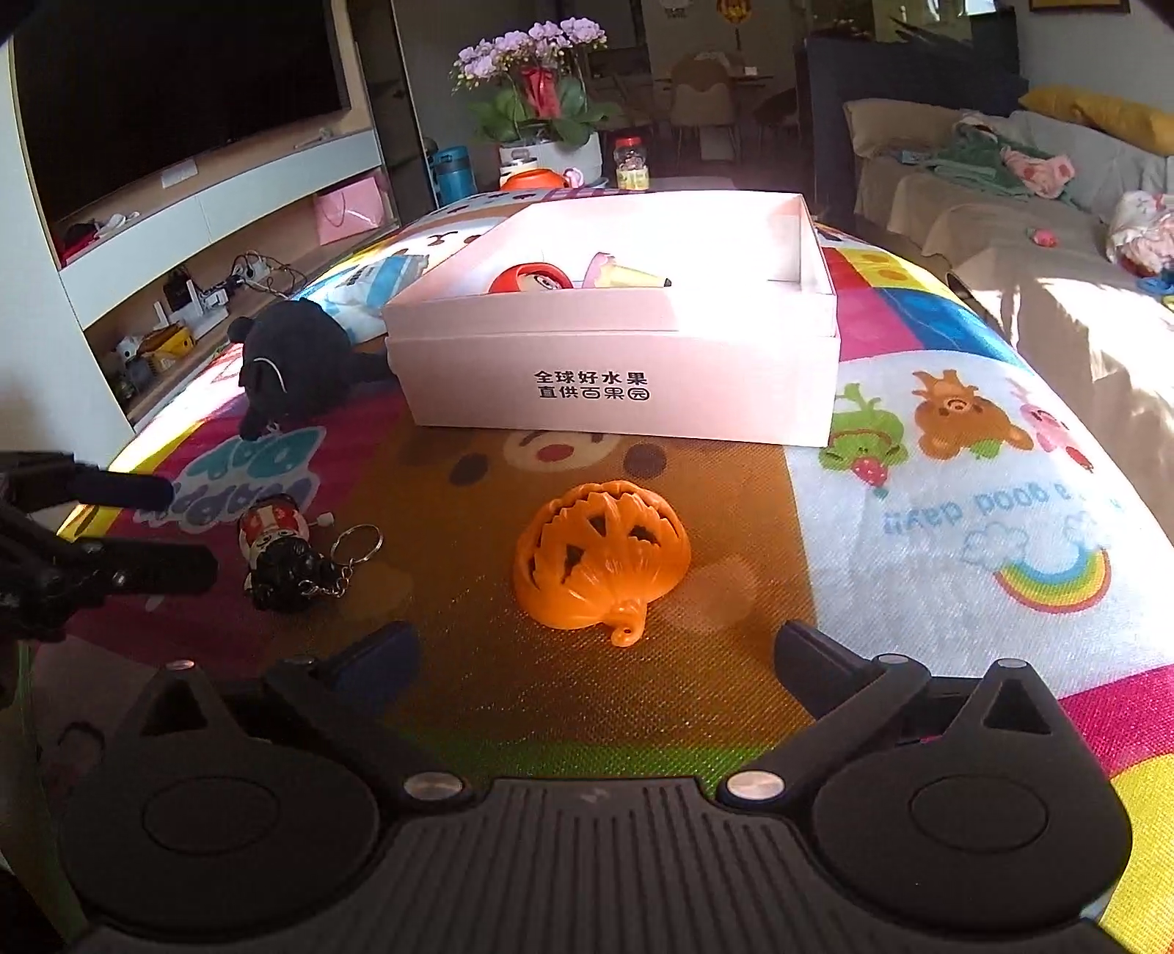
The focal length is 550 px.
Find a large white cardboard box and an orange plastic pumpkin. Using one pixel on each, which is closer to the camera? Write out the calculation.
Large white cardboard box: pixel (617, 353), depth ~ 21.4 cm
Orange plastic pumpkin: pixel (602, 555), depth ~ 15.7 cm
Depths: 15.7 < 21.4
Closer to the camera: orange plastic pumpkin
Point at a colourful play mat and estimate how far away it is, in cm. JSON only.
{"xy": [954, 529], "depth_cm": 16.9}
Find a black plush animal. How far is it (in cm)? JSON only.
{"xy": [290, 368], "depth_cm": 26.9}
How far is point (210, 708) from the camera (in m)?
0.06
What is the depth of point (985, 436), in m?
0.20
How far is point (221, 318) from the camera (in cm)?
162.1
